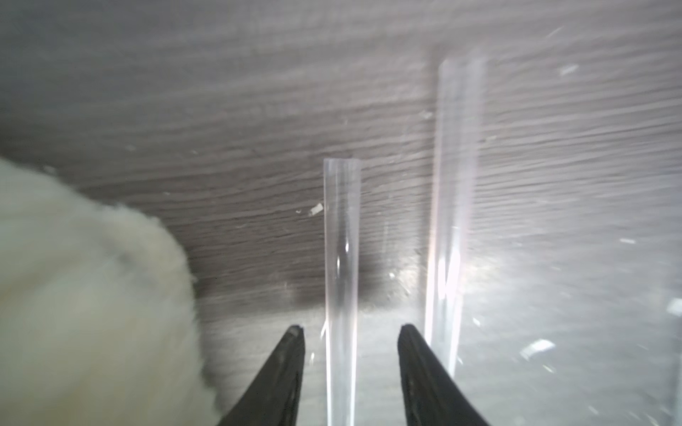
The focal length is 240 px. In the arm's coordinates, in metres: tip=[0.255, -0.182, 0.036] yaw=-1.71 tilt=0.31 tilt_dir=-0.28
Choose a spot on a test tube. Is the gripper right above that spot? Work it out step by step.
Test tube: at (342, 170)
Spot straight below the gripper: (343, 307)
Error right in the image ≈ 0.000 m
Error up in the image ≈ 0.063 m
Image right, in the arm's axes = (cos(yaw), sin(yaw)) = (cos(-1.71), sin(-1.71)) = (-0.139, -0.990)
Image up, in the arm's axes = (-sin(yaw), cos(yaw)) = (0.990, -0.139)
Move = error right · image right + error up · image up = 0.000 · (-0.139, -0.990) + 0.063 · (0.990, -0.139) = (0.062, -0.009) m
New position = tip + move = (0.255, -0.182) + (0.062, -0.009) = (0.317, -0.191) m
Length of the move = √(0.062² + (-0.009)²) = 0.063 m
Lined up (within 0.02 m)? 0.063 ≥ 0.02, so no
